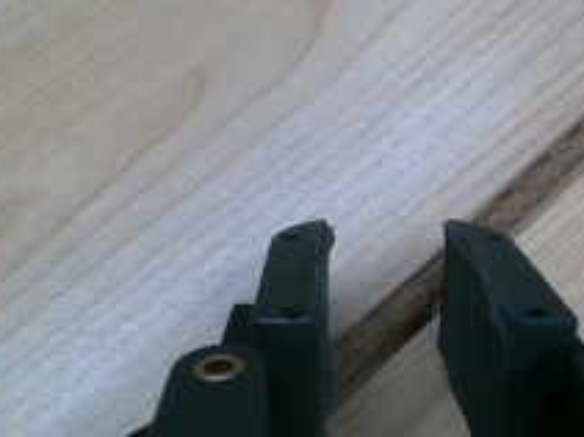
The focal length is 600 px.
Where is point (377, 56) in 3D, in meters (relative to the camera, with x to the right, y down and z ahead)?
(0.019, -0.036, 0.133)

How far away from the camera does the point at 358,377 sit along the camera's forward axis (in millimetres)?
107

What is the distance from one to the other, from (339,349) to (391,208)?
30 millimetres

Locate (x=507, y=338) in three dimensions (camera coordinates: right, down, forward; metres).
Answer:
(0.026, 0.014, 0.069)

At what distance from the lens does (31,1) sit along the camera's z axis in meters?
0.145

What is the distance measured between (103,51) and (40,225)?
0.043m

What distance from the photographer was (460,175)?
0.396 ft

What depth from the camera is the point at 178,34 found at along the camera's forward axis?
139mm

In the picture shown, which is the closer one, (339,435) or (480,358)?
(480,358)

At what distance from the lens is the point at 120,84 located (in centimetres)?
13.4

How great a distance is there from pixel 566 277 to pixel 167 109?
88mm

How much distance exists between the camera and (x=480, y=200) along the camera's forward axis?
118mm

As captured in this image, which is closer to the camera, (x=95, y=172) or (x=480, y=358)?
(x=480, y=358)

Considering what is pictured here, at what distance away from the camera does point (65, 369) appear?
111mm

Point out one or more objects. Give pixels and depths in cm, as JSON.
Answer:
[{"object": "stick", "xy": [568, 147], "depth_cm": 12.2}]

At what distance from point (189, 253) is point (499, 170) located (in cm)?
6.4

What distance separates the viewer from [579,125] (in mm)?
124

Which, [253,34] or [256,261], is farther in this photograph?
[253,34]
